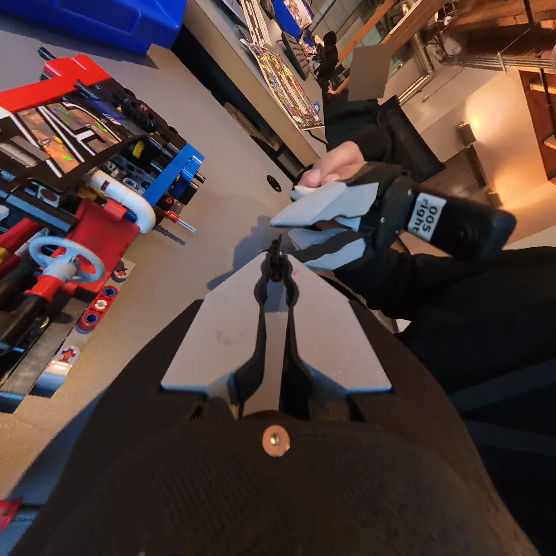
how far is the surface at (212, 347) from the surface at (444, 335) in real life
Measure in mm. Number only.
269
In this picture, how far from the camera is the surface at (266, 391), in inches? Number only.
7.4
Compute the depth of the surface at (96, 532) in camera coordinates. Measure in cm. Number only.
3.9
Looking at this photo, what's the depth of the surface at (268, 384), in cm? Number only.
19.2
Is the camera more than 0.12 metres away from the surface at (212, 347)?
No.
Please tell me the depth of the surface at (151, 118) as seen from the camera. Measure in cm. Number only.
15.5
